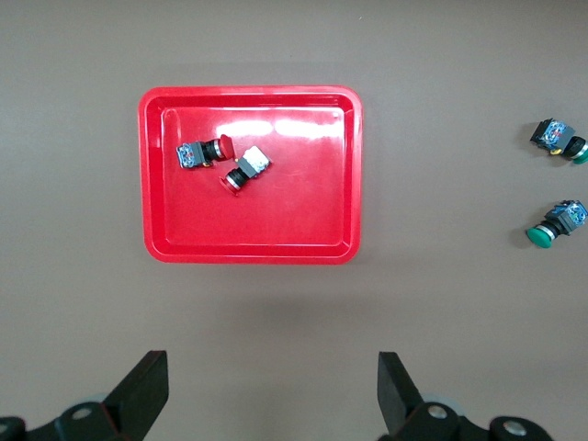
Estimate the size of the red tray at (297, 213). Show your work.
Real size ≈ 33.2 cm
Opposite edges: (141, 174), (360, 174)
Size in pixels = 360 - 141 = 219 px
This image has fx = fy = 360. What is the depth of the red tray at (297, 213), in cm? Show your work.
Depth = focal length × real size / size in pixels = 360 × 33.2 / 219 = 54.6 cm
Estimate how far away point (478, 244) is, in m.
0.559
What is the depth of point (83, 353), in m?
0.605
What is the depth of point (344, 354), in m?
0.589
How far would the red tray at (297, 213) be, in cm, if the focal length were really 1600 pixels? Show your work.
Depth = focal length × real size / size in pixels = 1600 × 33.2 / 219 = 242.6 cm
